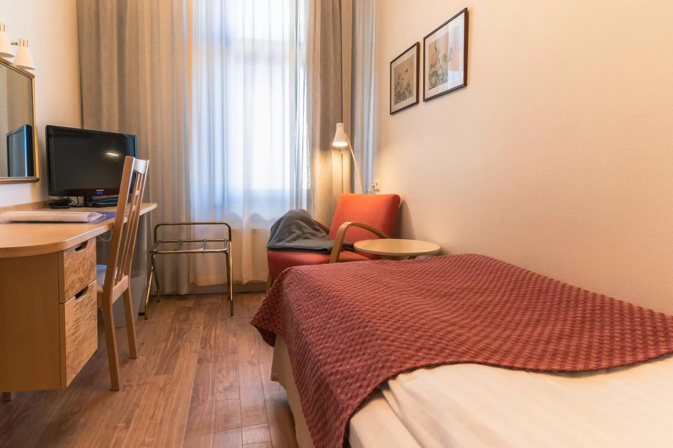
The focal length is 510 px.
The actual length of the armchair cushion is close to 2 ft.
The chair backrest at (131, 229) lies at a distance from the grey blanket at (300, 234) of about 3 ft.
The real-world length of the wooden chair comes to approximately 3 ft.
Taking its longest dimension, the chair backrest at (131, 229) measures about 2 ft.
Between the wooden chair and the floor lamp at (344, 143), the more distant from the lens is the floor lamp.
